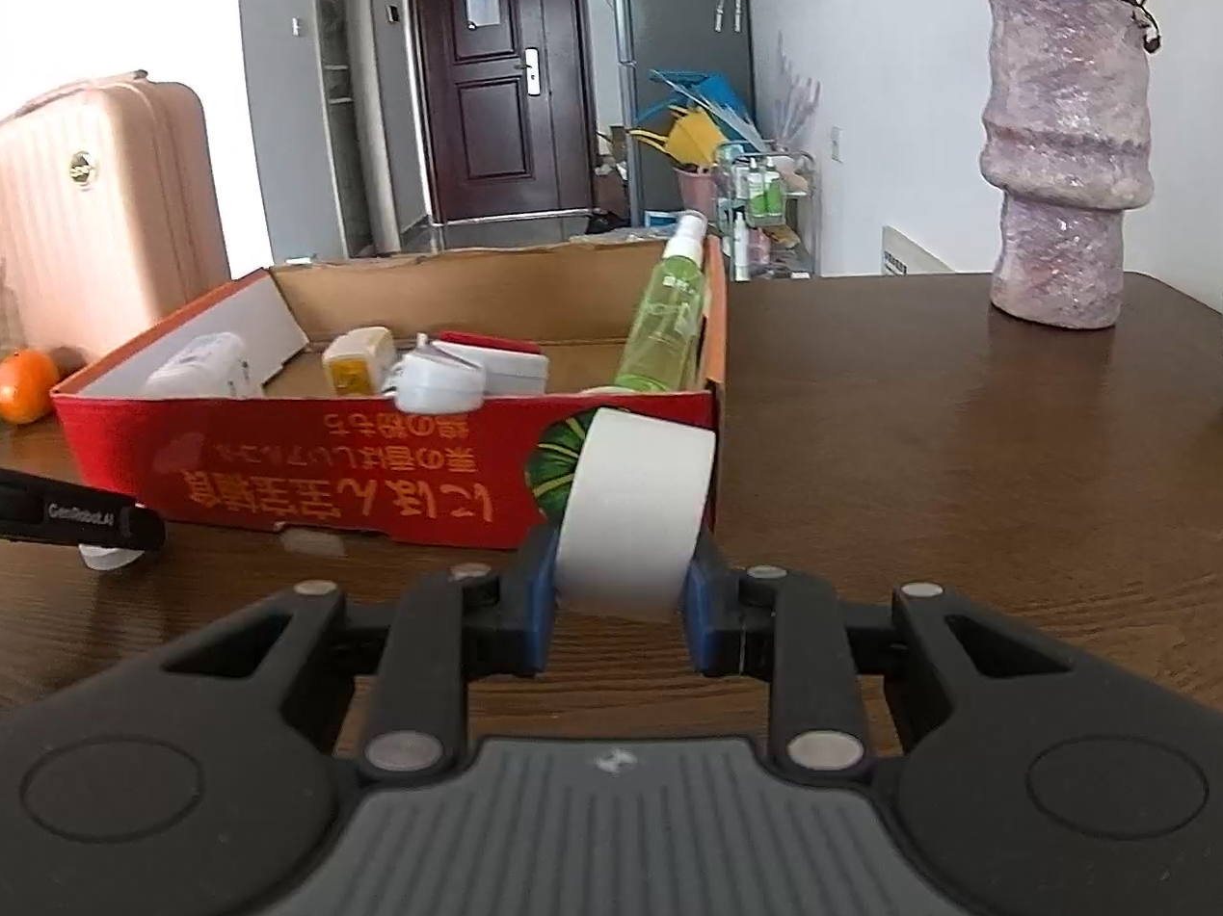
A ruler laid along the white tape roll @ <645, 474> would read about 3.6 cm.
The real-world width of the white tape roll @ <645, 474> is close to 2.3 cm.
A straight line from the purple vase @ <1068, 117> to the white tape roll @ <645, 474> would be 43.1 cm long.
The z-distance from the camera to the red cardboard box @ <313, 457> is 26.5 cm.
